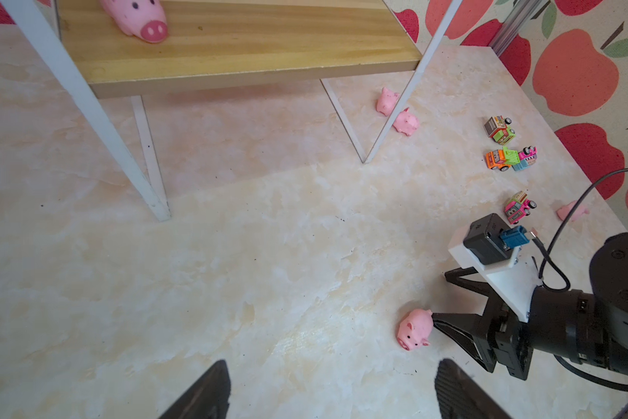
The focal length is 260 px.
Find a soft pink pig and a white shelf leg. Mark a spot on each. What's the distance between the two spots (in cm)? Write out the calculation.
Soft pink pig: at (415, 327), depth ~ 29.0 cm
White shelf leg: at (33, 24), depth ~ 12.3 cm
Offset across the image ~ 30.7 cm
Depth offset = 29.0 - 12.3 = 16.7 cm
Straight-line distance = sqrt(offset across the image**2 + depth offset**2) = sqrt(30.7**2 + 16.7**2) = 34.9 cm
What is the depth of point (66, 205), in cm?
27.2
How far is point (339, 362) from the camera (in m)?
0.281
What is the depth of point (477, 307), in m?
0.356
